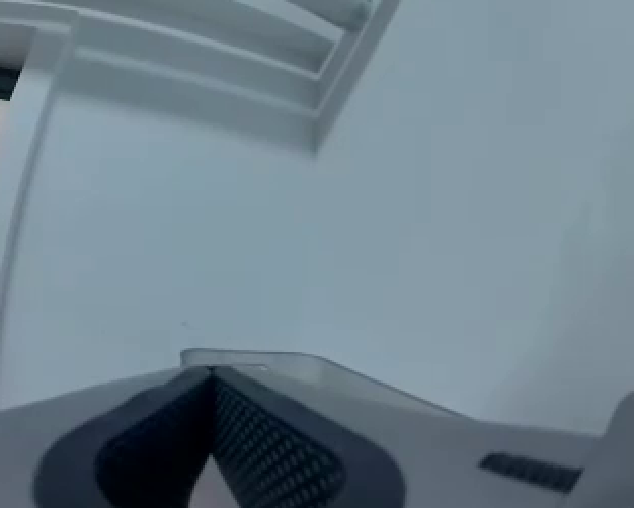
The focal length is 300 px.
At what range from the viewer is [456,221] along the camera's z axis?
2.193 feet

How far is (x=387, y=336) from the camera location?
2.538ft

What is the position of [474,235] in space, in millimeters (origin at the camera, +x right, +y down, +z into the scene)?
(319, -31, 631)

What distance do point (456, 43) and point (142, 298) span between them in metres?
1.05

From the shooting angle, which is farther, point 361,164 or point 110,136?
point 361,164

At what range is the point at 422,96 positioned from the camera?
756 millimetres

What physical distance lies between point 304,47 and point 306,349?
1.15 metres

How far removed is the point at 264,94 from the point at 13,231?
0.95 meters

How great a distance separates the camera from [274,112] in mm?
1041

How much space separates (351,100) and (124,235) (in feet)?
2.79

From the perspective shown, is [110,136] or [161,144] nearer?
[110,136]

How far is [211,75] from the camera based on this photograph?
0.90 m

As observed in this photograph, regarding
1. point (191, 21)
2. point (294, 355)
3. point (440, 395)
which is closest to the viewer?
point (294, 355)

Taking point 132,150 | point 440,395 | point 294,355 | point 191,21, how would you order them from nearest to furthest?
point 294,355
point 440,395
point 132,150
point 191,21

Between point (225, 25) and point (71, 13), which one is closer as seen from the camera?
point (71, 13)

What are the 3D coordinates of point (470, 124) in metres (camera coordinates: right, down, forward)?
(0.347, -0.265, 0.645)

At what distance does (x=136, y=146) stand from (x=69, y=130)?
208mm

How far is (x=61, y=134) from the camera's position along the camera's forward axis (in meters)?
0.61

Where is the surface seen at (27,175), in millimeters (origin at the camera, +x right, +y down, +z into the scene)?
(-745, -202, 541)

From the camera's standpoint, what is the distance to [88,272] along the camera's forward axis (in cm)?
65.6

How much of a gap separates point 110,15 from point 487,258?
50.19 inches

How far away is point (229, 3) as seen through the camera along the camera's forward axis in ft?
2.74

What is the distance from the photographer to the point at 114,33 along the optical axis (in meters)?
0.69
